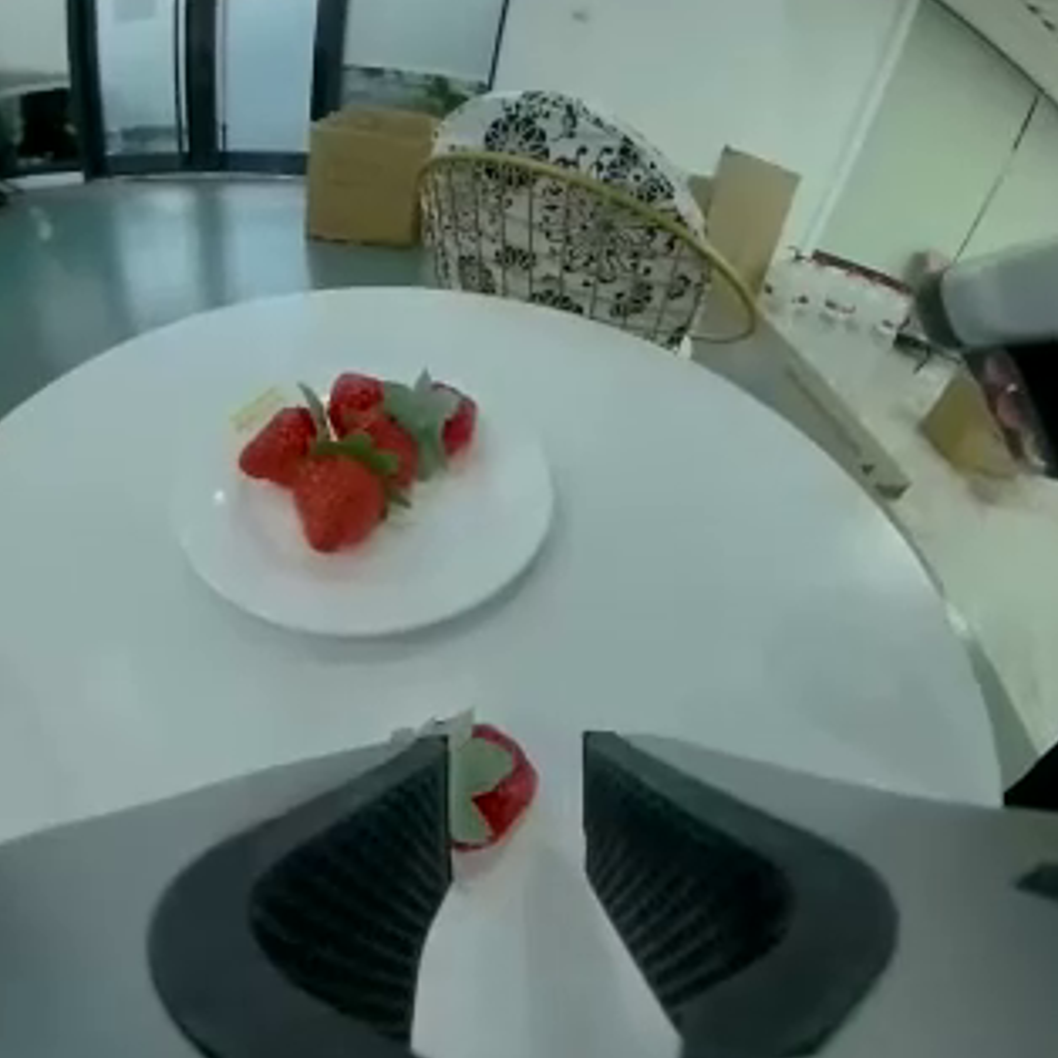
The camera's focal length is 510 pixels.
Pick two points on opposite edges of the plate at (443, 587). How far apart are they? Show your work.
Physical span ≈ 14.0 cm
Edges: (186, 556), (553, 508)
Span in pixels = √((553 - 186)² + (556 - 508)²) = 370 px
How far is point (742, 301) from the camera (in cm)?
56.3
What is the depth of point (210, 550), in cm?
16.2
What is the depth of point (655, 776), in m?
0.088
